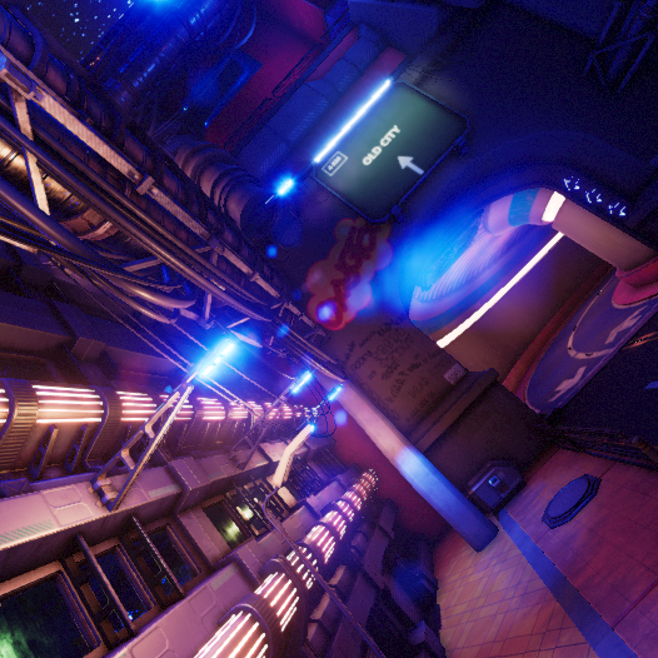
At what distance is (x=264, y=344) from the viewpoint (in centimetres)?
1338

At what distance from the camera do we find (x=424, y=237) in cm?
2475

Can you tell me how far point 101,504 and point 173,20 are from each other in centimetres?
4499

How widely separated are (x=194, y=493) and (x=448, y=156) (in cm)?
2163

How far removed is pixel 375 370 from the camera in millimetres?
21186

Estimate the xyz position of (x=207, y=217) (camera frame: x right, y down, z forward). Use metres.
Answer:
(-3.93, -3.59, 12.47)

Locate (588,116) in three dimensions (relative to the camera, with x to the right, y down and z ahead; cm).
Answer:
(1334, -1100, 2155)

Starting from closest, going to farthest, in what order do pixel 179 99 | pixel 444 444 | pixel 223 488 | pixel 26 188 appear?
pixel 26 188
pixel 223 488
pixel 444 444
pixel 179 99

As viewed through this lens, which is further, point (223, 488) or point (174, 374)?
point (174, 374)

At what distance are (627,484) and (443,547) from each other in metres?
10.6

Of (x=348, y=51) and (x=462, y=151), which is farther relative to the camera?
(x=348, y=51)

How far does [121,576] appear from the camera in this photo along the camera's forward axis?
6280mm

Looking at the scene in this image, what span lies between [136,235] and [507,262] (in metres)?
58.6

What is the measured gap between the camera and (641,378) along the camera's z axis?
16.7m

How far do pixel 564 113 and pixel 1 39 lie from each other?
2459 cm

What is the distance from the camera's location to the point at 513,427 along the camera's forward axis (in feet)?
62.3

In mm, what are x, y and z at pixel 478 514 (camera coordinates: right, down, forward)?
(5521, 6926, 15523)

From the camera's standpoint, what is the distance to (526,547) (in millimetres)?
12604

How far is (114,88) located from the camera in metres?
36.0

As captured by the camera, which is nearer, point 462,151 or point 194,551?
point 194,551

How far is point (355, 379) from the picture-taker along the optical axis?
21.3 meters

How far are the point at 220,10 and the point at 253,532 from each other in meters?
47.5

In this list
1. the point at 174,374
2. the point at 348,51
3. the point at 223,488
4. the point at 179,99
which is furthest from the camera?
the point at 179,99
